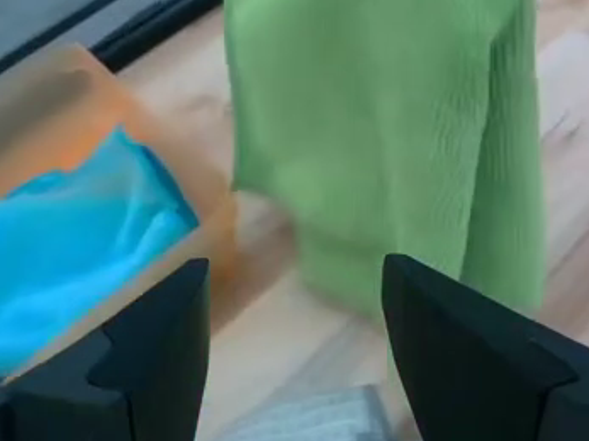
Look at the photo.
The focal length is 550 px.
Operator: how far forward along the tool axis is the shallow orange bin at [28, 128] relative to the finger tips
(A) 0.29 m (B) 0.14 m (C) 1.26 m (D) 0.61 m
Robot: A
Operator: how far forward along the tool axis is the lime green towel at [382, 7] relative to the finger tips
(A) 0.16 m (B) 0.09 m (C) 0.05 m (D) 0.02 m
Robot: B
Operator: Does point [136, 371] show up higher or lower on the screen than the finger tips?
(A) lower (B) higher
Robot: A
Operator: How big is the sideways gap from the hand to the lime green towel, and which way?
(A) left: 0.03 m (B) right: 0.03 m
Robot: B
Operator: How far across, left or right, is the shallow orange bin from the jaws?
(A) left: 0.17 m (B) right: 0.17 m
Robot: A
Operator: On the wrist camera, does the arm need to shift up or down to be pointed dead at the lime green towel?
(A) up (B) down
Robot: A
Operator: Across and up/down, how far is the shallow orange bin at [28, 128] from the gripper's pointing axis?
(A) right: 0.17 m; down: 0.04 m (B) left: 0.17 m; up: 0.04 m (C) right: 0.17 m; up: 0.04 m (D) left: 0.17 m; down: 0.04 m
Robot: D
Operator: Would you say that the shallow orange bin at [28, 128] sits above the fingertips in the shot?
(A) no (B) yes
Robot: B
